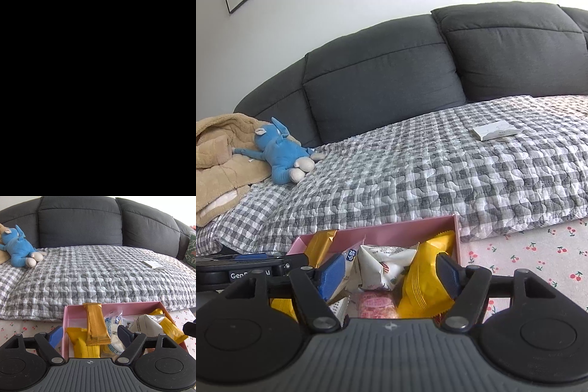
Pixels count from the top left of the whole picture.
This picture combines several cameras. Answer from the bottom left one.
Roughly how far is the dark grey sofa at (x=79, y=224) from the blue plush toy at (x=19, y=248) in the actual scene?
About 380 mm.
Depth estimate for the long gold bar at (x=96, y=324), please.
About 199 mm.
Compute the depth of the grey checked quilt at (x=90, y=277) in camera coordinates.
About 322 mm.
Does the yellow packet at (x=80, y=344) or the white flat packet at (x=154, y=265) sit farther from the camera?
The white flat packet.
